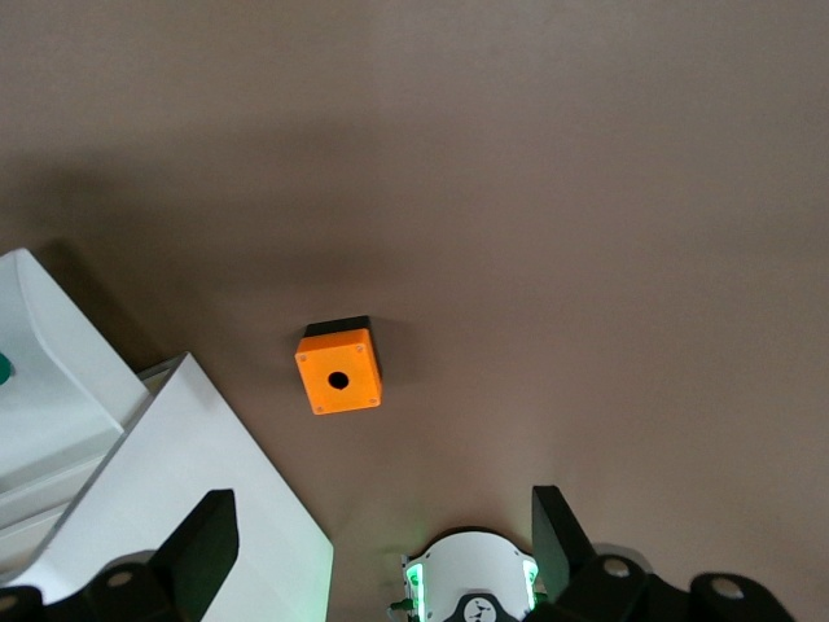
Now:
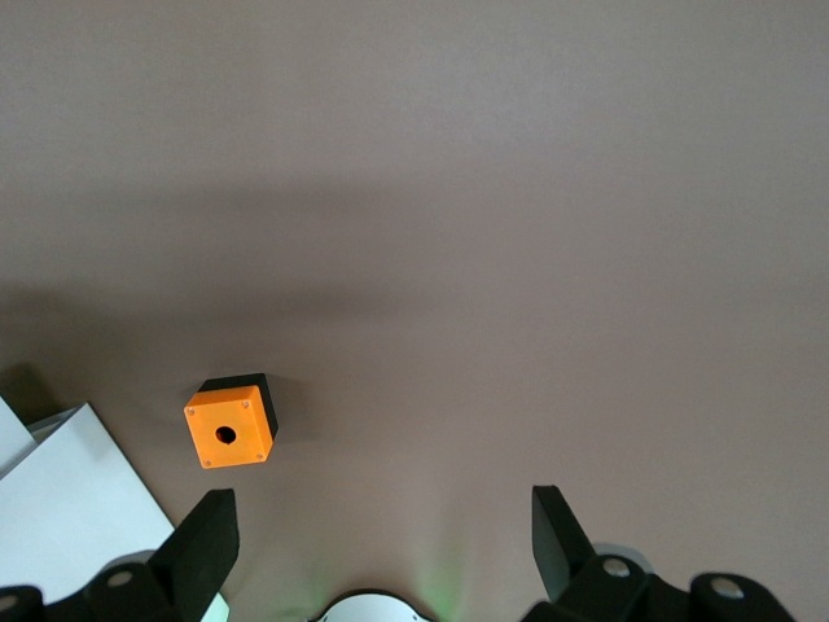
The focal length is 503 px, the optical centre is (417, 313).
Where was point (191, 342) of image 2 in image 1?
[292, 286]
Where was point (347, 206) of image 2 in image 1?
[460, 128]
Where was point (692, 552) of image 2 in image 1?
[806, 486]
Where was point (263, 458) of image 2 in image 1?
[377, 402]
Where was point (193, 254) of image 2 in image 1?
[293, 190]
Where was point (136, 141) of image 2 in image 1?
[229, 66]
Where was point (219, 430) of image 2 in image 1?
[331, 376]
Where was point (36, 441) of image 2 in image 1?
[151, 390]
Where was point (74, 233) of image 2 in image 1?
[167, 174]
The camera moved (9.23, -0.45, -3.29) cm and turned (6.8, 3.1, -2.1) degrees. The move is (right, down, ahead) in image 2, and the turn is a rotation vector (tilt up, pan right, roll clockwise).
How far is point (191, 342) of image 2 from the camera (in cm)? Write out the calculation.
Match in image 1: (292, 286)
Lens distortion: small
Without the rotation = (292, 286) rotated by (-6.8, -3.1, 2.1) degrees = (263, 341)
Parallax in x = 263 - 191 = 72 px
Pixels from centre = 263 - 417 = -154 px
Depth = (focal length * move right - pixels from centre * move ahead) / parallax = (503 * 9.23 - (-154) * (-3.29)) / 72 = (4642.69 - 506.66) / 72 = 4136.03 / 72 = 57.4 cm
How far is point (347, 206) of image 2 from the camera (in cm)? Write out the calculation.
Match in image 1: (460, 128)
Lens distortion: small
Without the rotation = (460, 128) rotated by (-6.8, -3.1, 2.1) degrees = (437, 195)
Parallax in x = 437 - 347 = 90 px
Pixels from centre = 437 - 417 = 20 px
Depth = (focal length * move right - pixels from centre * move ahead) / parallax = (503 * 9.23 - 20 * (-3.29)) / 90 = (4642.69 - (-65.8)) / 90 = 4708.49 / 90 = 52.3 cm
